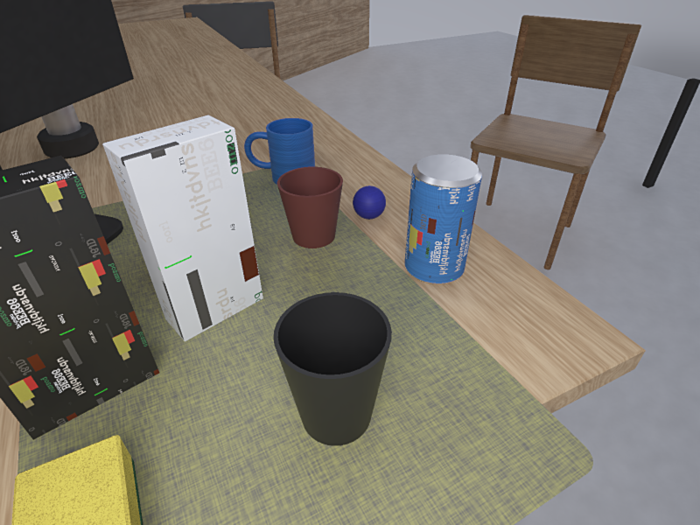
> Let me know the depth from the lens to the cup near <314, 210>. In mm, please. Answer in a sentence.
Along the camera's viewing axis, the cup near <314, 210> is 493 millimeters out.
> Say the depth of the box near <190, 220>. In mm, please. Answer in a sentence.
The range from the camera to the box near <190, 220> is 363 millimeters.
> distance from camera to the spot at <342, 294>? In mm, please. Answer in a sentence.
The spot at <342, 294> appears at a camera distance of 327 millimeters.
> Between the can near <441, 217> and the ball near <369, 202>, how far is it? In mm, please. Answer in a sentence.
The ball near <369, 202> and the can near <441, 217> sit about 148 millimeters from each other.
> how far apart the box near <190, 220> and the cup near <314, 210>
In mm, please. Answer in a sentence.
A string stretched from the box near <190, 220> to the cup near <314, 210> would measure 160 millimeters.
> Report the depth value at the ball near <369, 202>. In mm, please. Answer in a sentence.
The z-distance from the camera to the ball near <369, 202> is 555 millimeters.
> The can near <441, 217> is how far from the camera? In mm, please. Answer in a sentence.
The distance between the lens and the can near <441, 217> is 424 millimeters.
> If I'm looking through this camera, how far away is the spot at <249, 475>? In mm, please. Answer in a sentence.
From the lens, the spot at <249, 475> is about 316 millimeters away.
